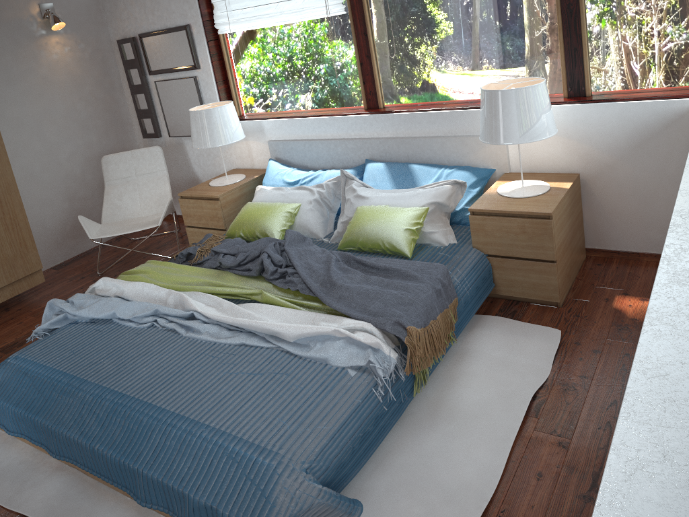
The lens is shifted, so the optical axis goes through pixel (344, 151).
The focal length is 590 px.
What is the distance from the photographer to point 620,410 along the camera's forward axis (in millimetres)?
1007

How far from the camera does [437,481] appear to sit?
6.60ft

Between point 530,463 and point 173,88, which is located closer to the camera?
point 530,463

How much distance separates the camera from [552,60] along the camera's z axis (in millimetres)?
3373

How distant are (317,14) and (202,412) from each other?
2772 mm

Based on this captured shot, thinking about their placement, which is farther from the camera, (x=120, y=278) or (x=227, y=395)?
(x=120, y=278)

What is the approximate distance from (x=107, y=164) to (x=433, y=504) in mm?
3810

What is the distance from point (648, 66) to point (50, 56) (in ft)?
14.4

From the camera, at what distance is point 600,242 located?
3.38m

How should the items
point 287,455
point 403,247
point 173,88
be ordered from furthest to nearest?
point 173,88, point 403,247, point 287,455

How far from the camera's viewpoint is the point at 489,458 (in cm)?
207

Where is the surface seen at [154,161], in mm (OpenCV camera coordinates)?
(-1571, 77, 4853)

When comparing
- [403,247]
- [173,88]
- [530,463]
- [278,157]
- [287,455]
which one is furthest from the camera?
[173,88]

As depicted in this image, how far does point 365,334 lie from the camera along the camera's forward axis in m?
2.28

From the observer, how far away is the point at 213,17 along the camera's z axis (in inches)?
185

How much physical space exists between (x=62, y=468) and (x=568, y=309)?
2.39 m

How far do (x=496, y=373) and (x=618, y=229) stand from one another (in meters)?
1.29

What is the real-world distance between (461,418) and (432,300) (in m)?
0.46

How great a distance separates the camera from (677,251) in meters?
1.51

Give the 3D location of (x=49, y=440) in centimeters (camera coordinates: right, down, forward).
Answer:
(-120, 117, 239)

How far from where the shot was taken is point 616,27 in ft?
10.3

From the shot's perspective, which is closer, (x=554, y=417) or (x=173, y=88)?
(x=554, y=417)

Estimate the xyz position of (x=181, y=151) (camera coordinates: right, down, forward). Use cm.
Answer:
(-144, 0, 519)
